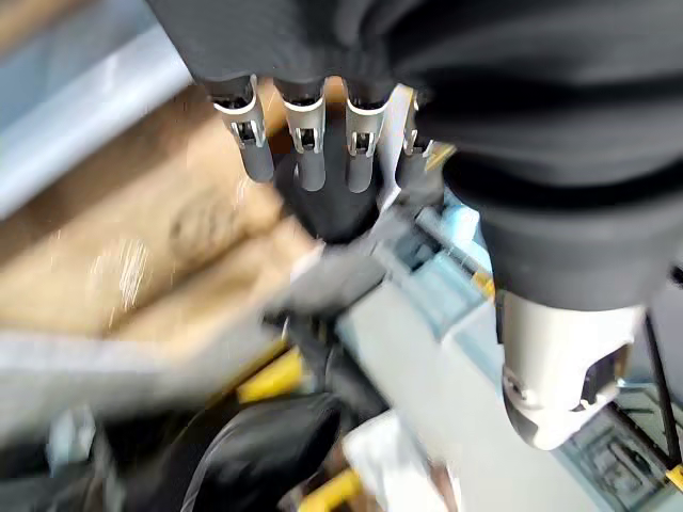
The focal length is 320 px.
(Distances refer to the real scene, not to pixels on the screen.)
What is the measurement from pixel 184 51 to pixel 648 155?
0.382 ft

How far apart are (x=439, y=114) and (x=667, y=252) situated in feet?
0.30

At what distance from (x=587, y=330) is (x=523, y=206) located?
0.08 m

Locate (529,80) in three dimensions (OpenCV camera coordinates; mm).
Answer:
(41, -43, 75)

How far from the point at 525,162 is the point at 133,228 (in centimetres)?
31.2

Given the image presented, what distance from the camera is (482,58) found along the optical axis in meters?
0.07

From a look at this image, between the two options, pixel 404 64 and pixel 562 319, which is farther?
pixel 562 319

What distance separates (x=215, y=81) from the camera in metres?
0.09

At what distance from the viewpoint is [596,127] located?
0.07 m

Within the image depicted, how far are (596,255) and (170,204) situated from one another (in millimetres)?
308

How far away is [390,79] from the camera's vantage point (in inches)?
2.87

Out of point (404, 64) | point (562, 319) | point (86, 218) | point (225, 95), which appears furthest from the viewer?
point (86, 218)

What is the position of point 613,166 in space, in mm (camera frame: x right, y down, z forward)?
(67, -26, 84)

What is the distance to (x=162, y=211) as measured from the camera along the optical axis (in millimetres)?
292

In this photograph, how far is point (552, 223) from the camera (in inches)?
3.83

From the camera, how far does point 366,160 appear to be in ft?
0.52

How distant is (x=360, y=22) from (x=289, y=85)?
38mm

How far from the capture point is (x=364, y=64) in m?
0.07

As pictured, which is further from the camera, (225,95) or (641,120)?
(225,95)

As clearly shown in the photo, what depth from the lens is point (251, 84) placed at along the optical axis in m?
0.10

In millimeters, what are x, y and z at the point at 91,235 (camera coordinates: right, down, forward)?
(-217, -26, 272)

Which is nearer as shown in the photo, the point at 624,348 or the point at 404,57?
the point at 404,57

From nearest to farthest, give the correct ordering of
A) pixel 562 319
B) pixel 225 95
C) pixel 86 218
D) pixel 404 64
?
1. pixel 404 64
2. pixel 225 95
3. pixel 562 319
4. pixel 86 218
